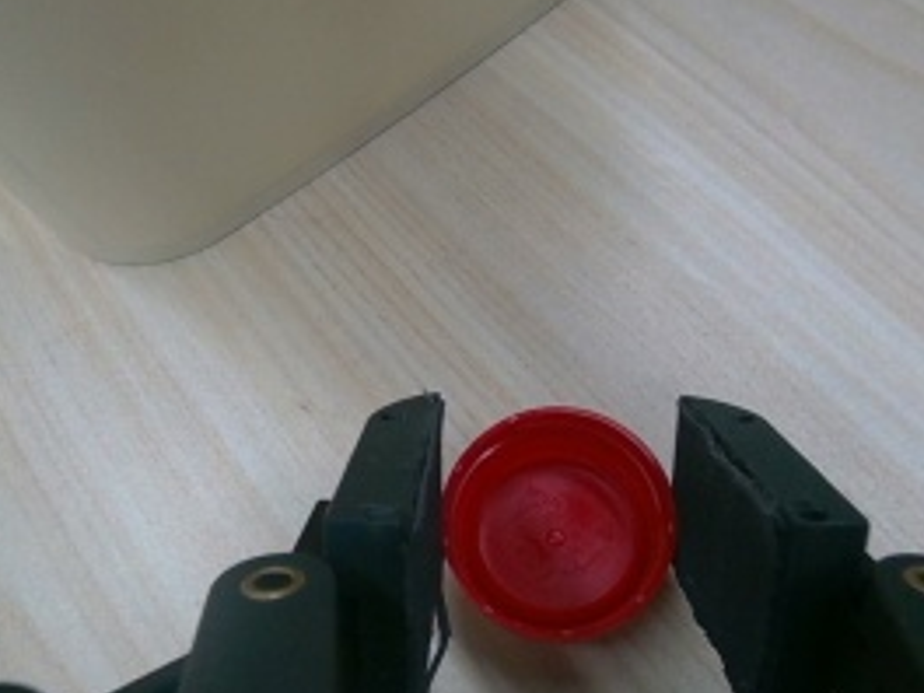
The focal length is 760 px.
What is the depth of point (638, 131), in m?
0.148
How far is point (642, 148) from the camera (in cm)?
14.7
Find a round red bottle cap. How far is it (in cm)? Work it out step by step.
Location: (558, 484)
Opposite edges: (560, 407), (560, 638)
Size in the image = 638 - 407 = 231 px
Real size ≈ 3.0 cm
Depth = focal length · real size / size in the image = 760 · 3.0 / 231 = 9.9 cm
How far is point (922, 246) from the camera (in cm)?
13.4
